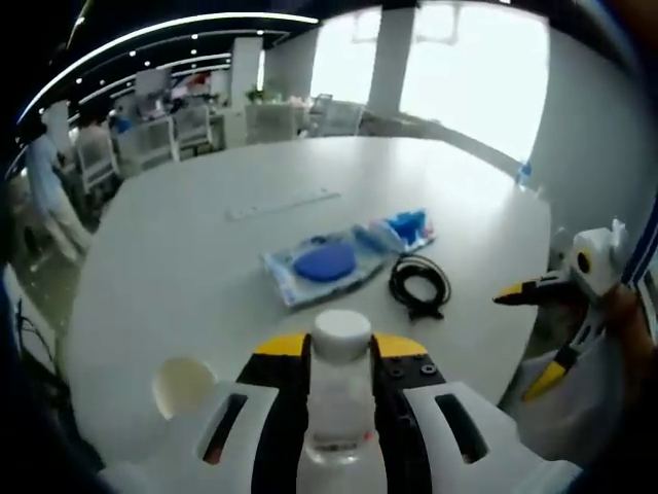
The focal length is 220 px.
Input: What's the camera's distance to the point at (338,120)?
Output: It's about 2.39 meters away.
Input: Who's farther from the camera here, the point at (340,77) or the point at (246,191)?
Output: the point at (340,77)
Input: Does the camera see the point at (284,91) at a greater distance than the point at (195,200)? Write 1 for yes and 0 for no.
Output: 1
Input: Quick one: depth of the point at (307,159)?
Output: 0.79 meters.
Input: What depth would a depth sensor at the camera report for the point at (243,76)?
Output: Around 3.65 meters.
